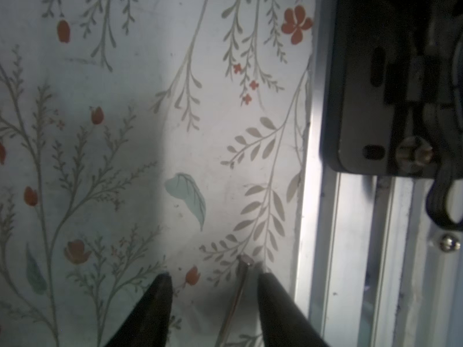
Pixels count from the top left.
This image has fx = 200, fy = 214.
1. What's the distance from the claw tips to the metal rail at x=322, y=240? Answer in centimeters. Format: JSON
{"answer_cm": 5.9}
